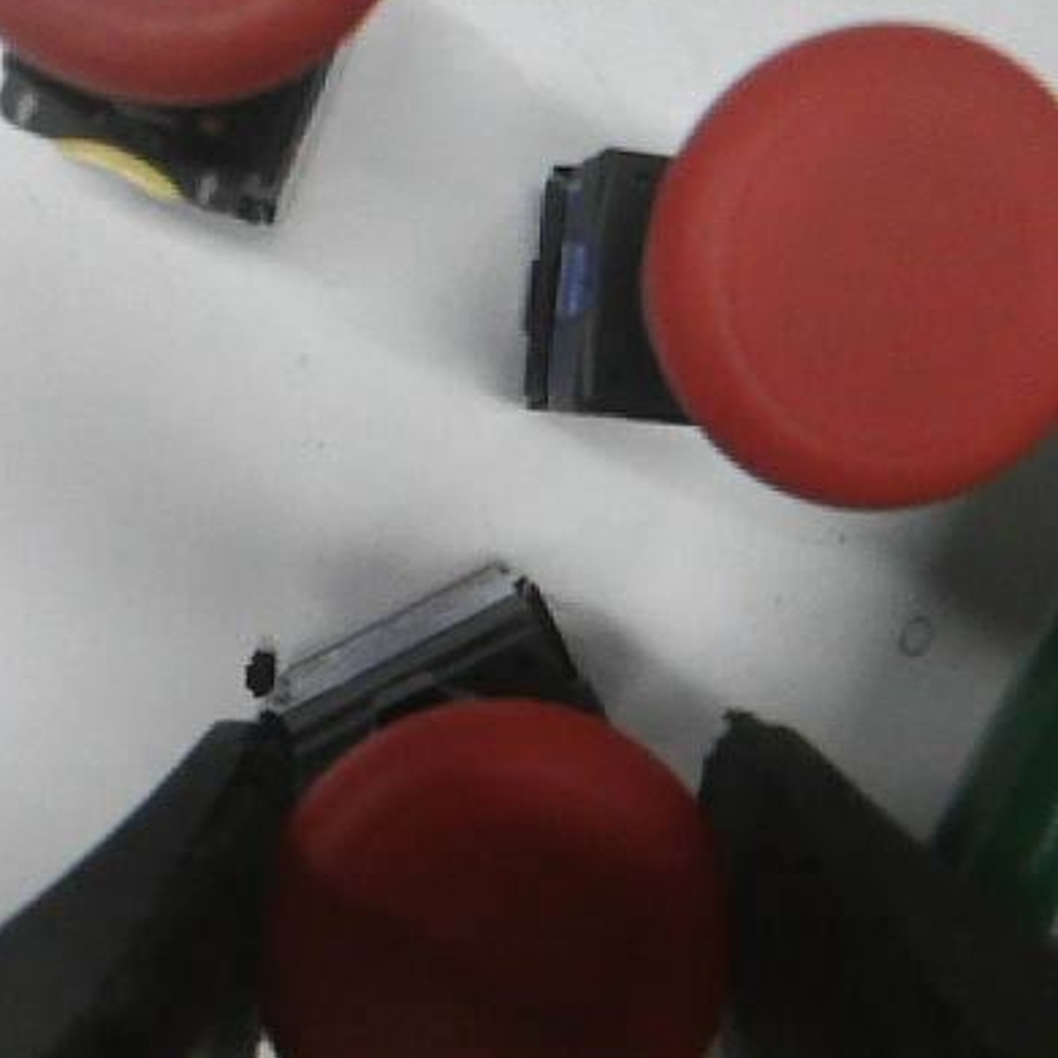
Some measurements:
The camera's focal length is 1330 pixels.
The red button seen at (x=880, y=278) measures 0.038 m across.
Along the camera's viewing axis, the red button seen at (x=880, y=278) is 0.104 m out.
